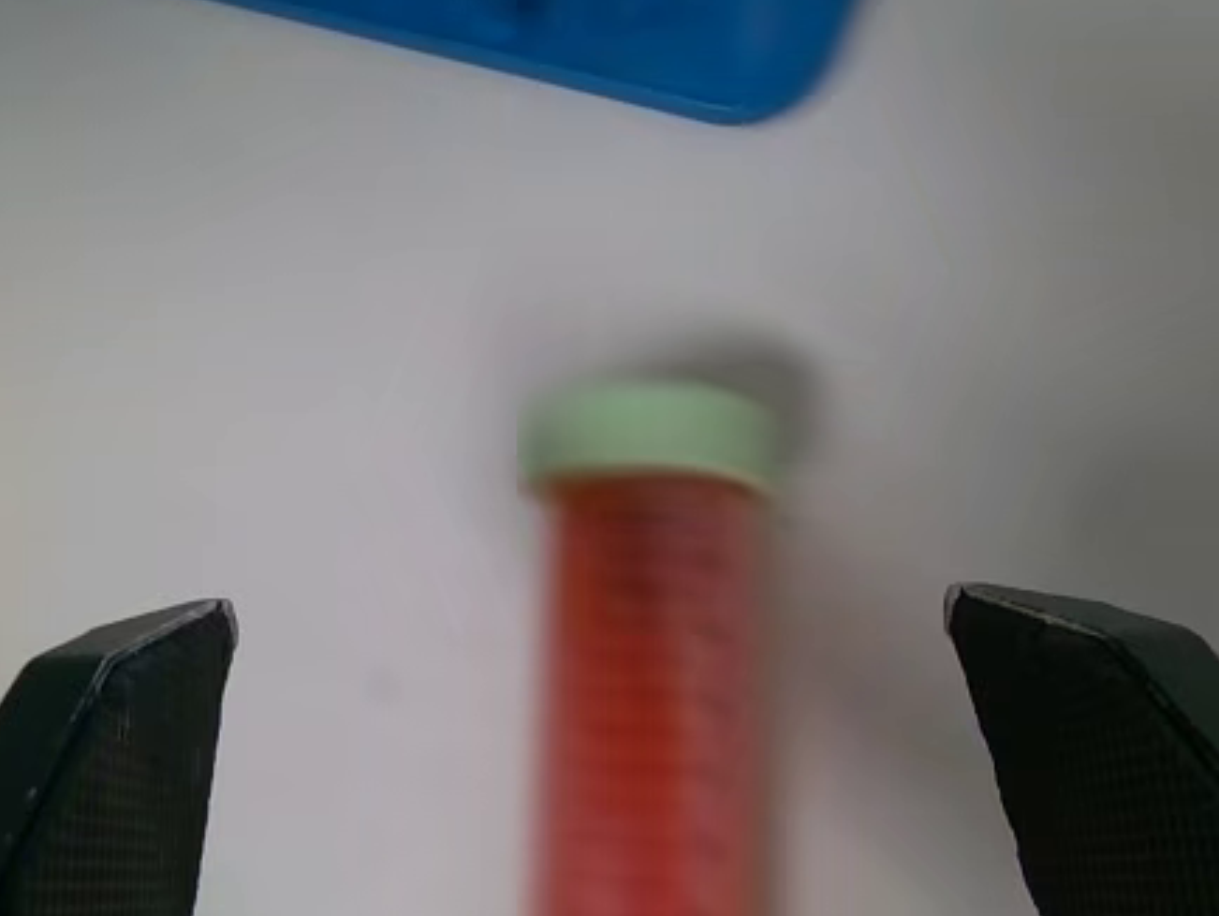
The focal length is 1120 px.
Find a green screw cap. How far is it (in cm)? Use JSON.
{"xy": [638, 422], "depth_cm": 14.0}
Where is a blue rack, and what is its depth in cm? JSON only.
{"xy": [720, 26], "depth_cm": 16.8}
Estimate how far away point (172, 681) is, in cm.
8.7
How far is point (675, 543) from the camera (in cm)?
14.2
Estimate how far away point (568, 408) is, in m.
0.144
